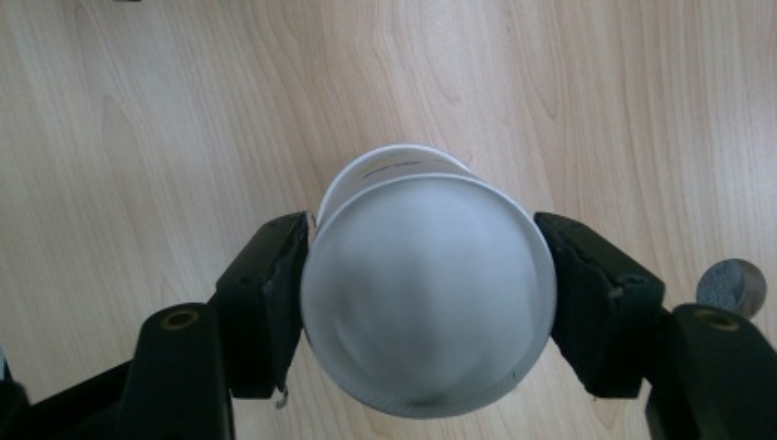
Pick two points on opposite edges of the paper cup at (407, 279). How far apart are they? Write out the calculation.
Real span: about 5.3 cm
Opposite edges: (310, 254), (552, 318)
Span in pixels = sqrt((552 - 310)^2 + (318 - 254)^2) = 250 px
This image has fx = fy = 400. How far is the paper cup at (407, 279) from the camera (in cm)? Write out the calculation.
Distance from the camera = focal length * real span / span in pixels = 400 * 5.3 / 250 = 8.5 cm
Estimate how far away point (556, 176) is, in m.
0.268
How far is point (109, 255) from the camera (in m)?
0.271
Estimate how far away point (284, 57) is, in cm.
25.6
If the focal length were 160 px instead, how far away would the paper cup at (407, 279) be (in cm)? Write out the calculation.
Distance from the camera = focal length * real span / span in pixels = 160 * 5.3 / 250 = 3.4 cm
